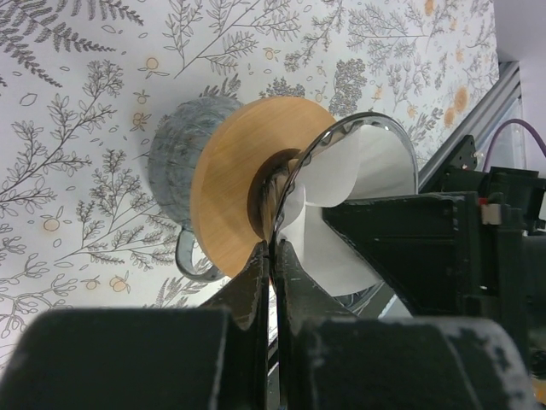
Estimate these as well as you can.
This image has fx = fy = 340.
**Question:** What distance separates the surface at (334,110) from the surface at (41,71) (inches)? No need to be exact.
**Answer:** About 10 inches

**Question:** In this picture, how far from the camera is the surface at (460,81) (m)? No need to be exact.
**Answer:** About 0.51 metres

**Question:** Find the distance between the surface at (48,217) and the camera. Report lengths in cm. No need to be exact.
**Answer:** About 23 centimetres

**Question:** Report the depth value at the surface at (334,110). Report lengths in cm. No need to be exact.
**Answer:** About 37 centimetres

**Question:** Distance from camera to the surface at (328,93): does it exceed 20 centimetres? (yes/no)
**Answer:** Yes

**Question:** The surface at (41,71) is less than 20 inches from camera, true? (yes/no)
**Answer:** Yes

